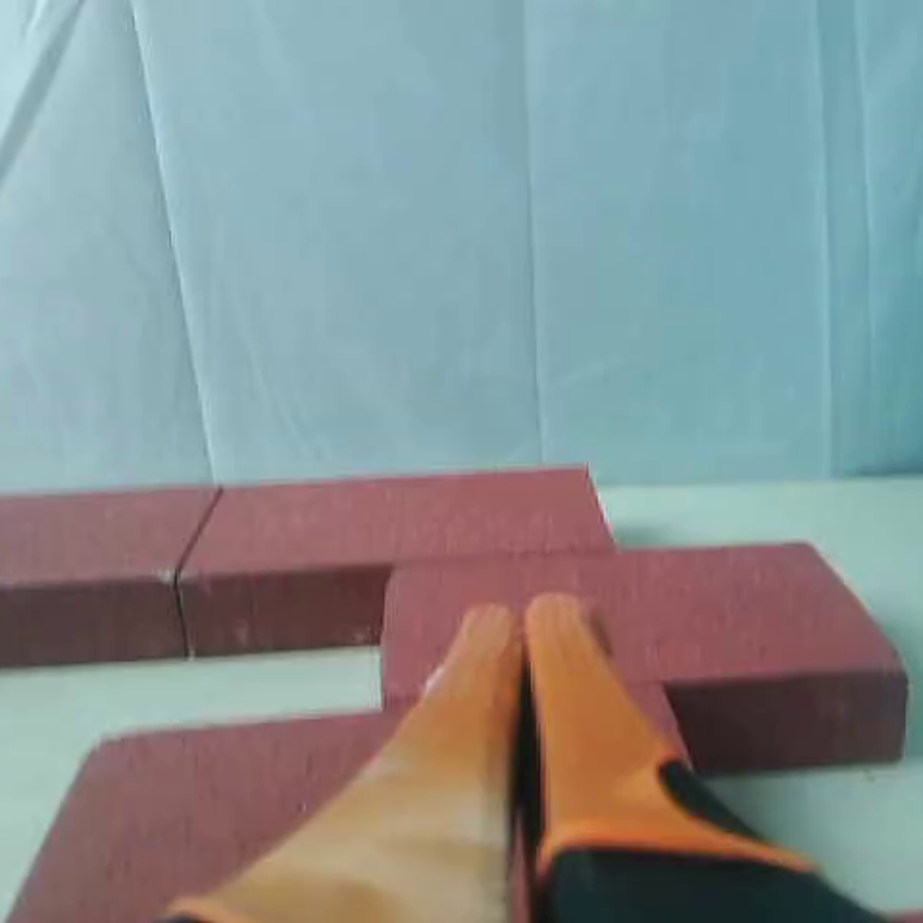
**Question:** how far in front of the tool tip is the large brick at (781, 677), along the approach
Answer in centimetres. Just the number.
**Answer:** 25.2

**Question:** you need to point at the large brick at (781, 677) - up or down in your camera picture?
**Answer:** down

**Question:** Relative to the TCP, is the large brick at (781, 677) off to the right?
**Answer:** Yep.

